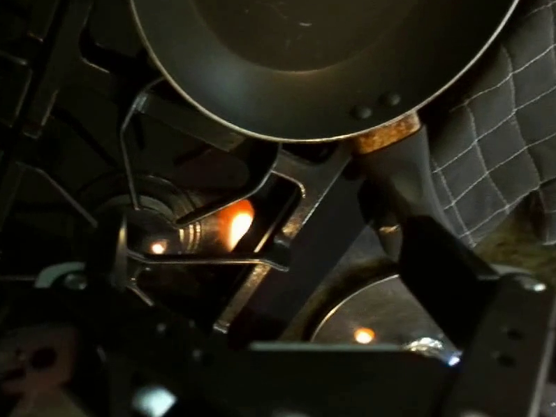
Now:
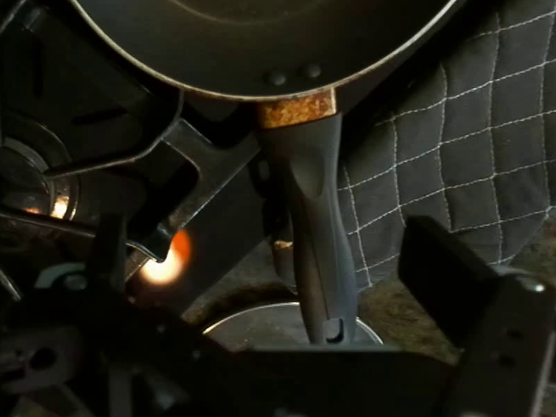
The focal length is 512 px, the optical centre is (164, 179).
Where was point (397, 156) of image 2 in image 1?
[477, 132]
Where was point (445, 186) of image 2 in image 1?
[527, 144]
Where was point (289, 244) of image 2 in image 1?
[393, 229]
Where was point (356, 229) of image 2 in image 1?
[451, 202]
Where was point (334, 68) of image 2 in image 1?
[411, 93]
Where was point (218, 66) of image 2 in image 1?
[312, 113]
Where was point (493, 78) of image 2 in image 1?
[554, 43]
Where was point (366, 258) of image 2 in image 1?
[465, 224]
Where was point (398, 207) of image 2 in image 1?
[486, 173]
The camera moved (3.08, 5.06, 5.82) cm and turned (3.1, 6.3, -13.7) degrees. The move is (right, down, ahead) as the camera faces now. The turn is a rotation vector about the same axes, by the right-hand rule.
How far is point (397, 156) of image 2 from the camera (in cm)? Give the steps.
Match in image 1: (477, 132)
Lens distortion: small
Without the rotation = (477, 132) rotated by (-3.1, -6.3, 13.7) degrees = (404, 226)
Shift in y = 226 - 156 = 70 px
Pixels from centre = 226 - 179 = 47 px
Depth = (focal length * move down - pixels from centre * move ahead) / shift = (512 * 5.06 - 47 * 5.82) / 70 = (2590.72 - 273.54) / 70 = 2317.18 / 70 = 33.1 cm
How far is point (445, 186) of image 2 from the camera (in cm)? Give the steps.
Match in image 1: (527, 144)
Lens distortion: small
Without the rotation = (527, 144) rotated by (-3.1, -6.3, 13.7) degrees = (444, 248)
Shift in y = 248 - 186 = 62 px
Pixels from centre = 248 - 179 = 69 px
Depth = (focal length * move down - pixels from centre * move ahead) / shift = (512 * 5.06 - 69 * 5.82) / 62 = (2590.72 - 401.58) / 62 = 2189.14 / 62 = 35.3 cm
